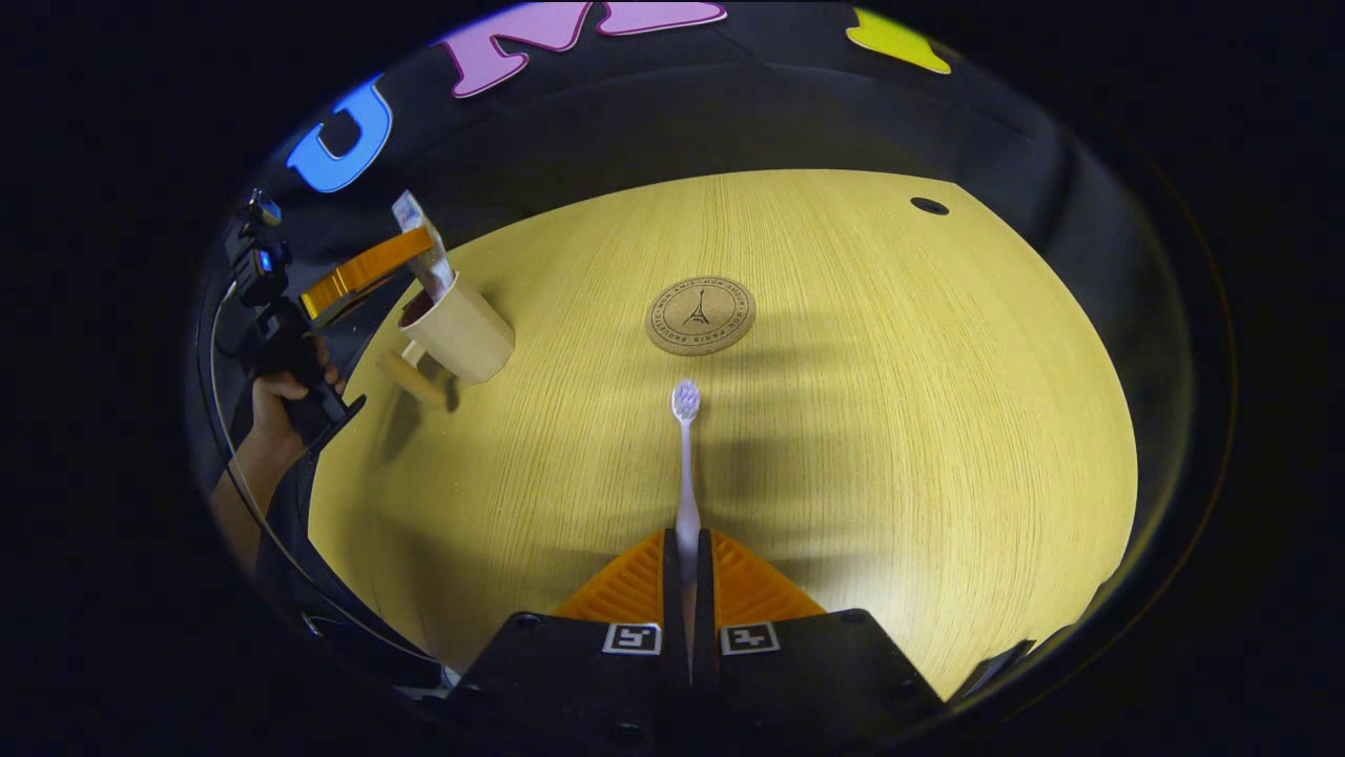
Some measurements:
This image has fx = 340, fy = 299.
Q: If the image is split into two equal columns numbered 0 and 1 from the right, which holds the beige cup, column 1 or column 0? Answer in JSON.
A: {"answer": "column 1"}
Q: Which side of centre would the beige cup appear on in a copy of this photo wrongly mirrored left-to-right twice, left or right? Answer in JSON.
A: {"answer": "left"}
